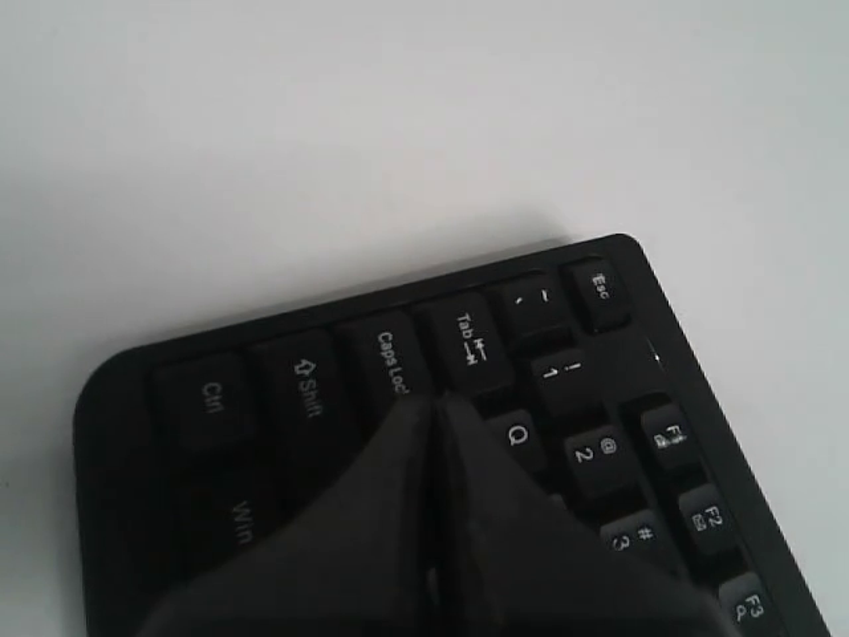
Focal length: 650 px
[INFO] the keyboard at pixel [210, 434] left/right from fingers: 4.4 centimeters left.
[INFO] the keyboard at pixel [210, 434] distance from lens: 13.1 centimeters.
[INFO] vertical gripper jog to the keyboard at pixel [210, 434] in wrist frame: 0.1 centimeters up.
